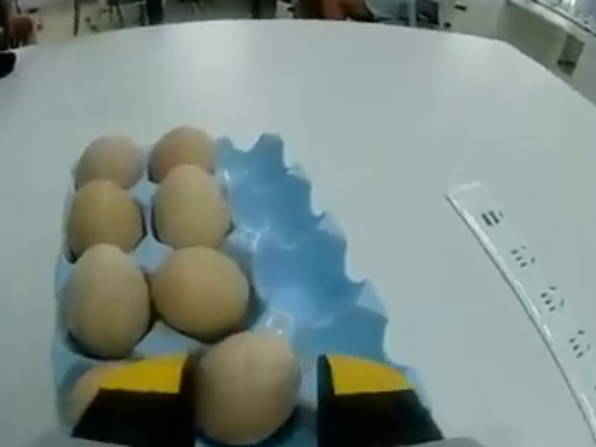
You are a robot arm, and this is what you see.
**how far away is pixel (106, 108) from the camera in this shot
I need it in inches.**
12.3

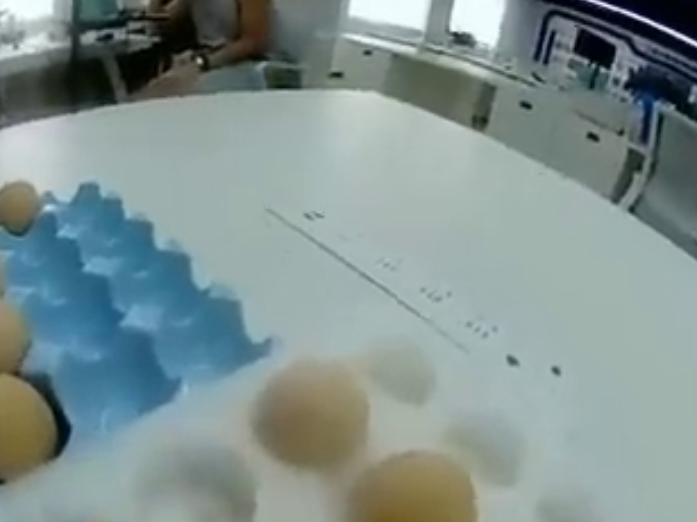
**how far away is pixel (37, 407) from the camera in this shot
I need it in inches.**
5.4

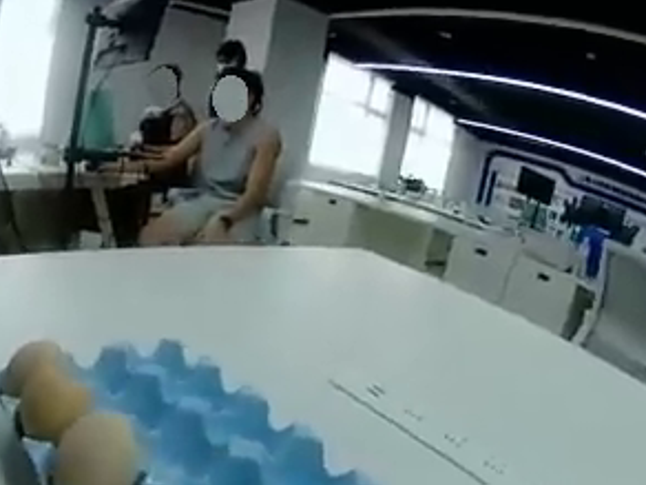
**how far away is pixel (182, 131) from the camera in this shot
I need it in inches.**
106.5

